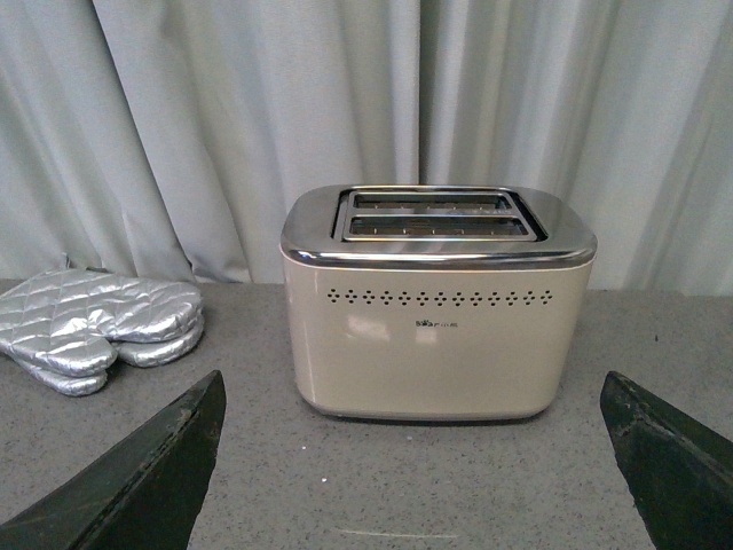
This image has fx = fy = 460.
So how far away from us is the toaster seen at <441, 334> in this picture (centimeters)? 35.6 cm
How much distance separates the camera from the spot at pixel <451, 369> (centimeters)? 37.5 cm
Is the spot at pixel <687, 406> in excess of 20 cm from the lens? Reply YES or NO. YES
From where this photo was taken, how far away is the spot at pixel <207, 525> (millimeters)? 340 mm
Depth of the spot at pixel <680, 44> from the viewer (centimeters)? 47.3 cm
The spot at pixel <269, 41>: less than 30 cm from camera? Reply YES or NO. NO
